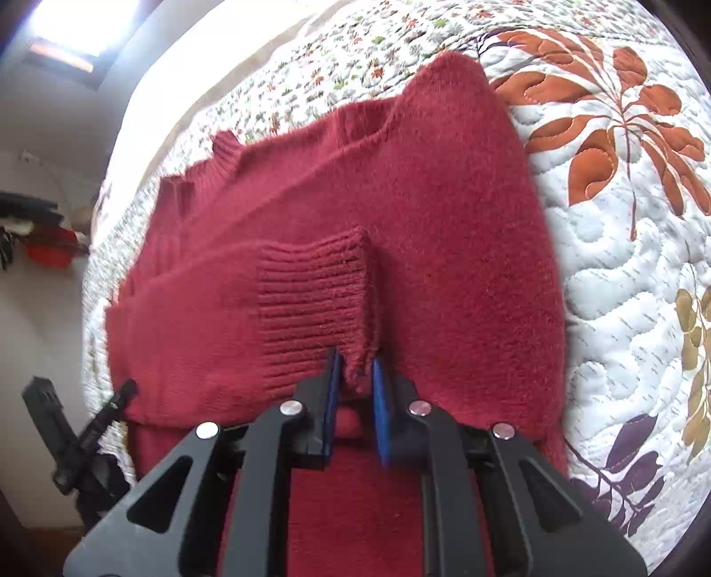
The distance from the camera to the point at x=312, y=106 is 19 centimeters.
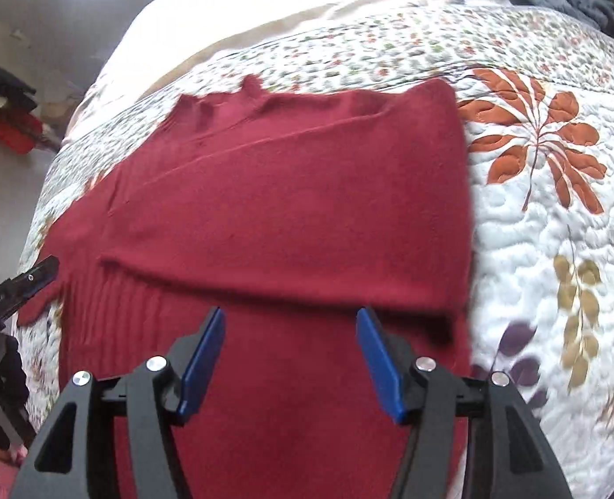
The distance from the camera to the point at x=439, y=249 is 15 centimeters.
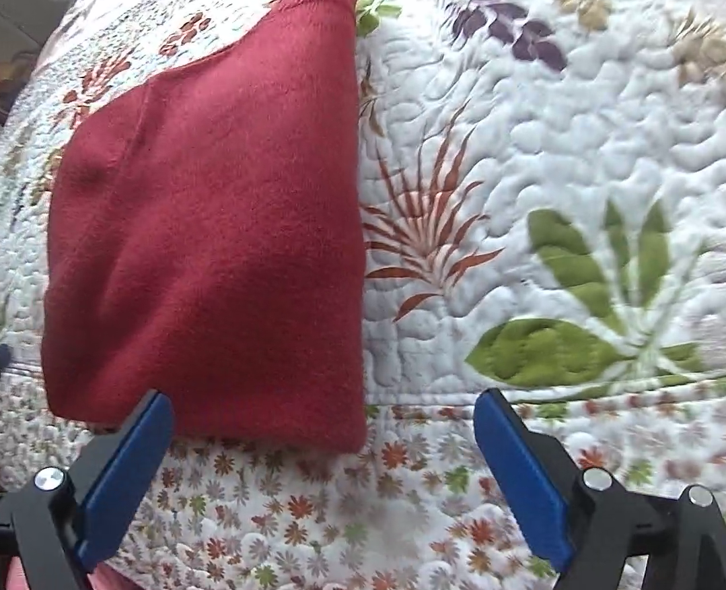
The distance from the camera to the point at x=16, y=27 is 152 centimeters.
